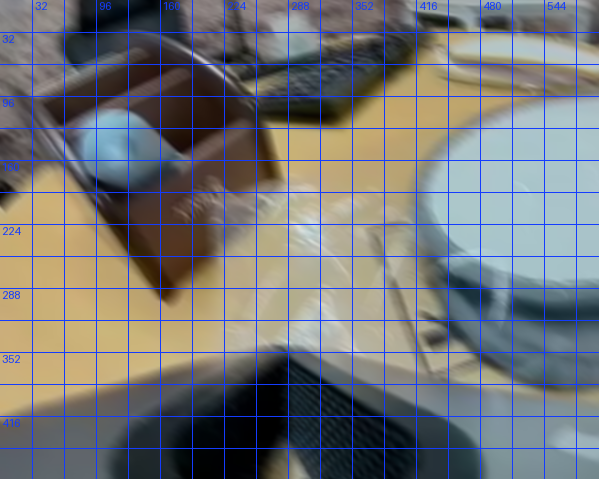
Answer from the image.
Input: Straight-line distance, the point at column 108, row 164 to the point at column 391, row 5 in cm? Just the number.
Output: 183.4
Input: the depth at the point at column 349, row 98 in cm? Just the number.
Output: 27.1
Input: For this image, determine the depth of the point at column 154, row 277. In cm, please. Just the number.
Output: 14.2
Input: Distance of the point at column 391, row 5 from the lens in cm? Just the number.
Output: 133.5
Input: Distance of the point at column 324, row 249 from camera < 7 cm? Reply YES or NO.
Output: NO
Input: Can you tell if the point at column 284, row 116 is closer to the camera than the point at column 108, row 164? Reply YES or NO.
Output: NO
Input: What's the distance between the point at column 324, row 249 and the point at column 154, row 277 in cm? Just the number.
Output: 8.7
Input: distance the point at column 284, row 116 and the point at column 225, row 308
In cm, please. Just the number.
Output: 22.6
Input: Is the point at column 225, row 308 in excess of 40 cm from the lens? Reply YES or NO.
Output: NO
